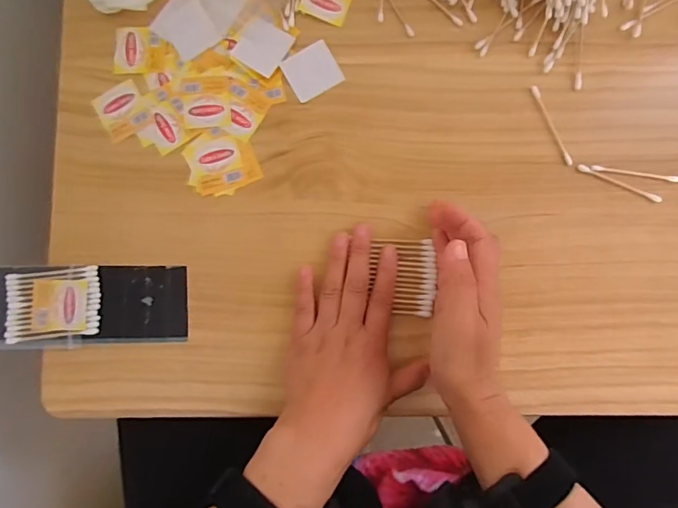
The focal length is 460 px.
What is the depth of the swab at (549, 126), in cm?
37.8
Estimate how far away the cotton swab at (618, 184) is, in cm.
37.2
